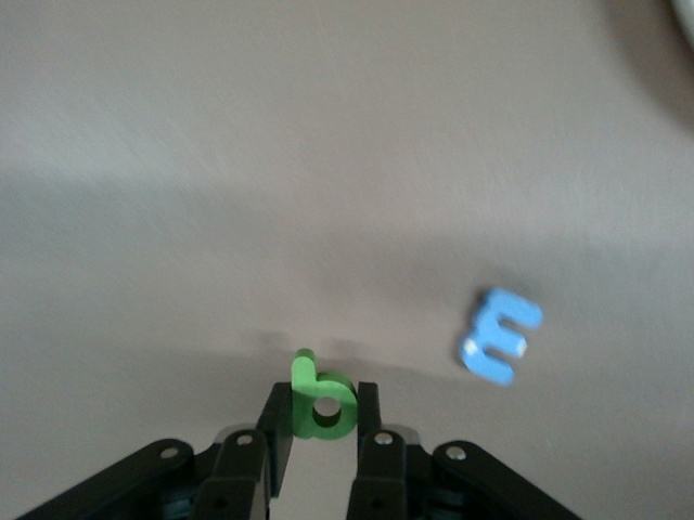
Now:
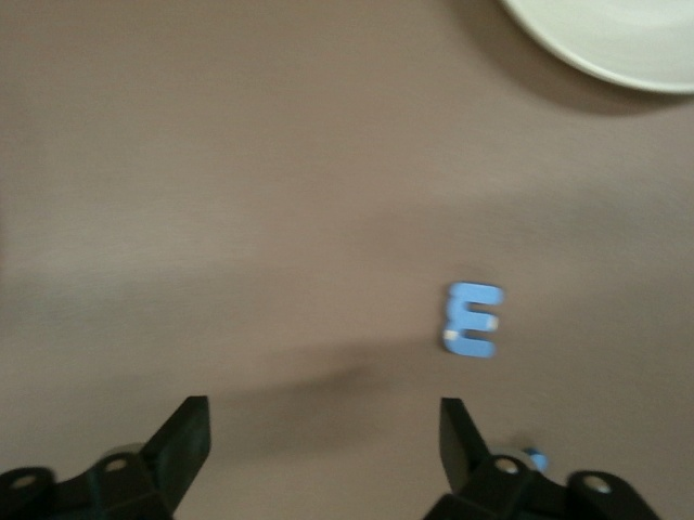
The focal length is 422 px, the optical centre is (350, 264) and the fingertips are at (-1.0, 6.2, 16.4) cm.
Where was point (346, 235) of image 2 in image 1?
[388, 197]
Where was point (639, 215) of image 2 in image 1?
out of view
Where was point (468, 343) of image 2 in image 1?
[485, 361]
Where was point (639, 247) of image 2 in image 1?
out of view
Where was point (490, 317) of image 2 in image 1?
[519, 341]
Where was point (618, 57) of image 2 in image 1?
out of view
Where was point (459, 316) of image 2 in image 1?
[486, 328]
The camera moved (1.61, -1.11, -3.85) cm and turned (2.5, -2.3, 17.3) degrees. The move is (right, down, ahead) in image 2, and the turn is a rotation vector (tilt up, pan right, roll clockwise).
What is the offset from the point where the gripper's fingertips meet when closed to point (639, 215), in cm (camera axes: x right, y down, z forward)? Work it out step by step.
Match in image 1: out of view, so can't triangulate
Estimated depth ≈ 21.4 cm
Right of the camera ≈ 14.8 cm
Down from the camera ≈ -2.6 cm
From the fingertips = (right, down, depth) − fingertips = (14.8, -2.6, 21.4) − (-1.0, 6.2, 16.4) = (15.8, -8.8, 5.0) cm
Would closing now pinch that exact spot? no
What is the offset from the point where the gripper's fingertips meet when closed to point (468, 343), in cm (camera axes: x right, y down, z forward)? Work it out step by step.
Match in image 1: (485, 361)
Lens distortion: small
Without the rotation = (485, 361) rotated by (-2.5, 2.3, -17.3) degrees = (531, 334)
Shift in x = 531 − 468 = 63 px
Pixels from centre = 531 − 350 = 181 px
Depth = (focal length × move right − pixels from centre × move ahead) ÷ shift = (422 × 1.61 − 181 × (-3.85)) ÷ 63 = (679.42 − (-696.85)) ÷ 63 = 1376.27 ÷ 63 = 21.8 cm
Right of the camera = (x − centre x) × depth ÷ focal length = (468 − 350) × 21.8 ÷ 422 = 6.1 cm
Down from the camera = (y − centre y) × depth ÷ focal length = (343 − 264) × 21.8 ÷ 422 = 4.1 cm
From the fingertips = (right, down, depth) − fingertips = (6.1, 4.1, 21.8) − (-1.0, 6.2, 16.4) = (7.1, -2.1, 5.4) cm
Would closing now pinch that exact spot? no
